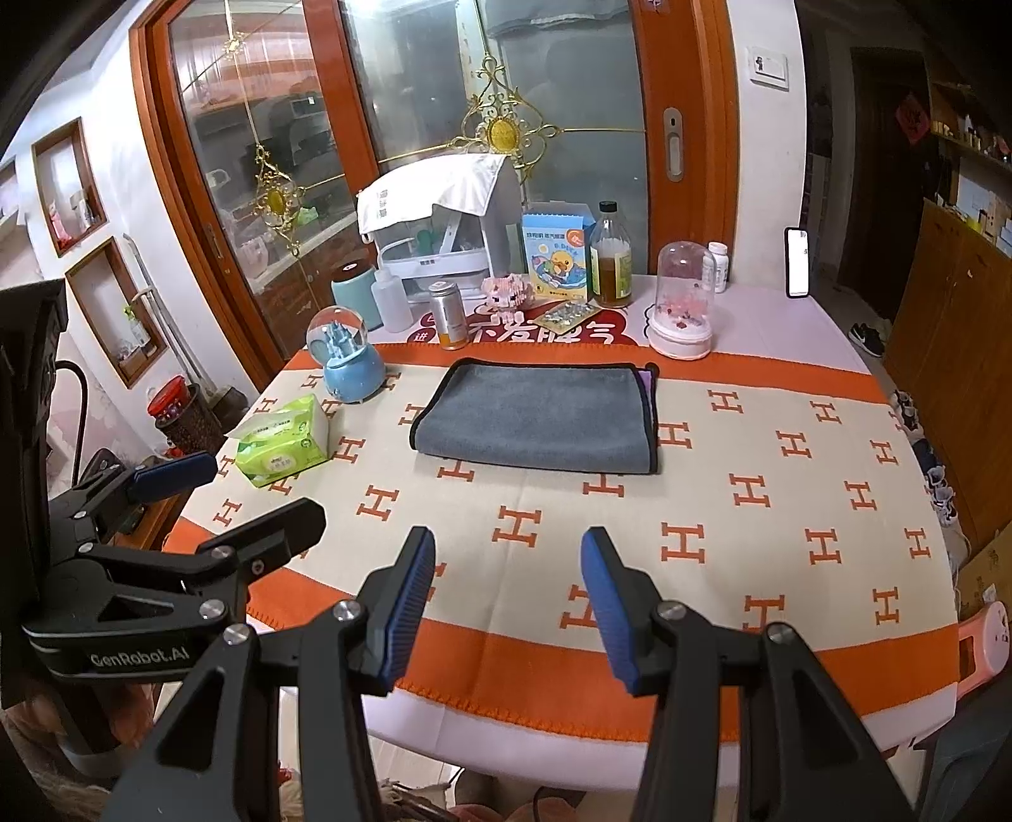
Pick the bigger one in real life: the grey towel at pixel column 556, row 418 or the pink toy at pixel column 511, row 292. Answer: the grey towel
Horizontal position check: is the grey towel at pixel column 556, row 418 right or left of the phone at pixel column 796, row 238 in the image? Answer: left
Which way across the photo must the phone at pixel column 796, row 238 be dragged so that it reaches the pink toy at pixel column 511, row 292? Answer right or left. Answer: left
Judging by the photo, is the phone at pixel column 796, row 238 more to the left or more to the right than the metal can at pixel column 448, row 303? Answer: right
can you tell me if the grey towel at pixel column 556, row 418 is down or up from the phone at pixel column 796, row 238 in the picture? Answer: down
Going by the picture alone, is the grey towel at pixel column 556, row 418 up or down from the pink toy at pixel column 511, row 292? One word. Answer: down
